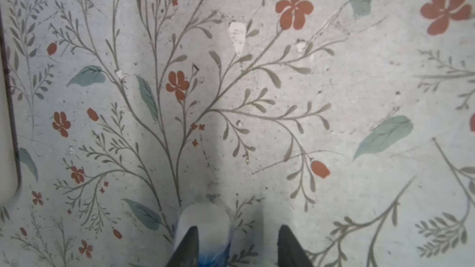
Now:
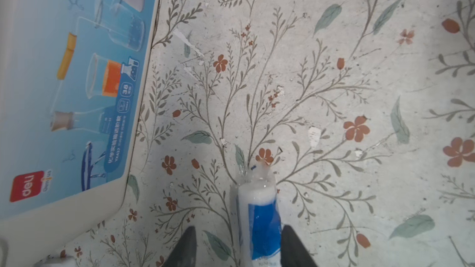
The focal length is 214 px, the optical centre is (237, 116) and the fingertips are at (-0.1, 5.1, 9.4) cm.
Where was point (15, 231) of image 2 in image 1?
out of view
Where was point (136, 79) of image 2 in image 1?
out of view
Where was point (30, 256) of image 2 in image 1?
out of view
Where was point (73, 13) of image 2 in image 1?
out of view
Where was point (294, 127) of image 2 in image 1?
[208, 28]
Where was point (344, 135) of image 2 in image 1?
[278, 23]
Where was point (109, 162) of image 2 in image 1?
out of view
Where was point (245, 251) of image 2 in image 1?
[176, 212]
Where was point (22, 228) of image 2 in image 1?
out of view
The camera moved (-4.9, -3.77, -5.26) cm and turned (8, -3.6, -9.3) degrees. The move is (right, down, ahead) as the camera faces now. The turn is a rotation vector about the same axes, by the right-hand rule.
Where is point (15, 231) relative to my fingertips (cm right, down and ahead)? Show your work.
Same point in image 1: out of view, so can't triangulate
Depth ≈ 12.7 cm
Right of the camera ≈ -13.3 cm
Down from the camera ≈ 6.4 cm
Offset = (right, down, depth) − fingertips = (-13.3, 6.4, 12.7) − (-0.1, 5.1, 9.4) = (-13.2, 1.3, 3.3) cm
Between the fingers? no
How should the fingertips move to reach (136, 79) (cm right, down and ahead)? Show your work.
Same point in image 1: out of view, so can't triangulate
Depth ≈ 19.7 cm
Right of the camera ≈ -9.4 cm
Down from the camera ≈ -3.2 cm
Offset = (right, down, depth) − fingertips = (-9.4, -3.2, 19.7) − (-0.1, 5.1, 9.4) = (-9.3, -8.3, 10.3) cm
Between the fingers? no
